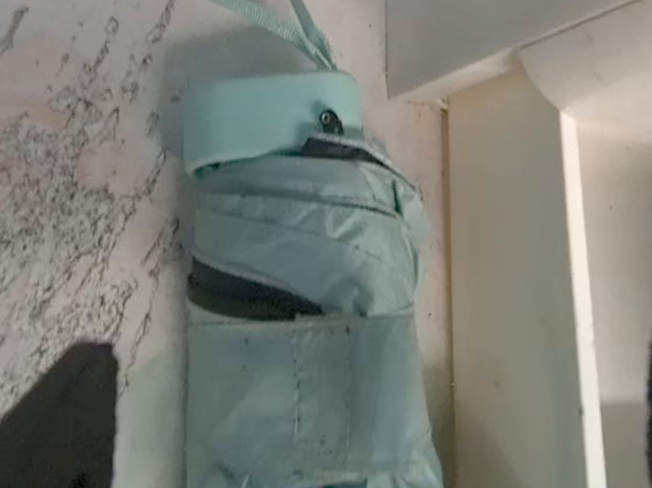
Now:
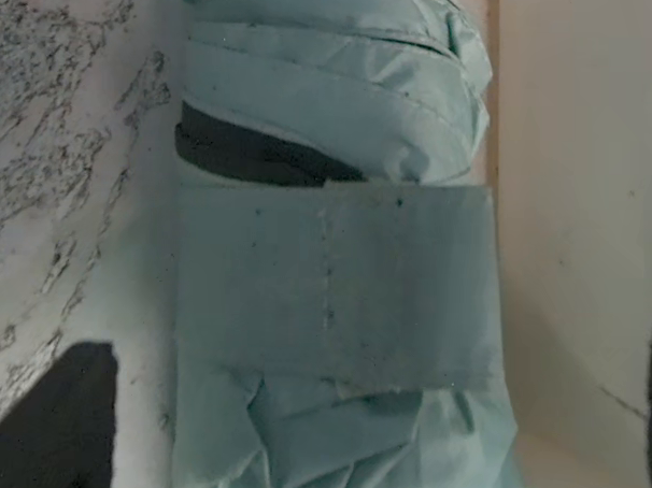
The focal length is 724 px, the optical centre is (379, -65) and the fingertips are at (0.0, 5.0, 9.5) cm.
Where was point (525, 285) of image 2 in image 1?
[472, 405]
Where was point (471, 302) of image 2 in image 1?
[399, 404]
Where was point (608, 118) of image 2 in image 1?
[521, 261]
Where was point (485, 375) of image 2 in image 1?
[410, 462]
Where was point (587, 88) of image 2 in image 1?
[508, 237]
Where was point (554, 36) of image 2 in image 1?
[485, 193]
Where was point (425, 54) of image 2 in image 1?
[372, 214]
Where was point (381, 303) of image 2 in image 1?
[335, 409]
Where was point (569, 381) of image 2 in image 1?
[501, 483]
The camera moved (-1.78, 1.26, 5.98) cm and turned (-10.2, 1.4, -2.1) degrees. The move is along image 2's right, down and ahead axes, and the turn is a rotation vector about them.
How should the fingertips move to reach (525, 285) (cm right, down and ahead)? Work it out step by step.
In image 1: (472, 405)
Lens distortion: small
Corrected for the turn = (472, 405) rotated by (10.2, -1.4, 2.1) degrees = (433, 241)
Disparity in x = 433 - 525 = -92 px
Pixels from centre = 433 - 379 = 54 px
Depth = (focal length · move right - pixels from centre · move ahead) / disparity = (724 · (-1.78) - 54 · 5.98) / (-92) = (-1288.72 - 322.92) / (-92) = -1611.64 / (-92) = 17.5 cm
Right of the camera ≈ 3.5 cm
Down from the camera ≈ 7.9 cm
Offset = (right, down, depth) - fingertips = (3.5, 7.9, 17.5) - (0.0, 5.0, 9.5) = (3.5, 2.9, 8.0) cm
Would the fingertips close on that exact spot? no
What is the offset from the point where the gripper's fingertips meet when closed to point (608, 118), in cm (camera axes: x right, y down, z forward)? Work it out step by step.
In image 1: (521, 261)
Lens distortion: small
Corrected for the turn = (521, 261) rotated by (10.2, -1.4, 2.1) degrees = (486, 119)
Disparity in x = 486 - 608 = -122 px
Pixels from centre = 486 - 379 = 107 px
Depth = (focal length · move right - pixels from centre · move ahead) / disparity = (724 · (-1.78) - 107 · 5.98) / (-122) = (-1288.72 - 639.86) / (-122) = -1928.58 / (-122) = 15.8 cm
Right of the camera ≈ 5.0 cm
Down from the camera ≈ 3.7 cm
Offset = (right, down, depth) - fingertips = (5.0, 3.7, 15.8) - (0.0, 5.0, 9.5) = (5.0, -1.3, 6.3) cm
Would the fingertips close on that exact spot? no
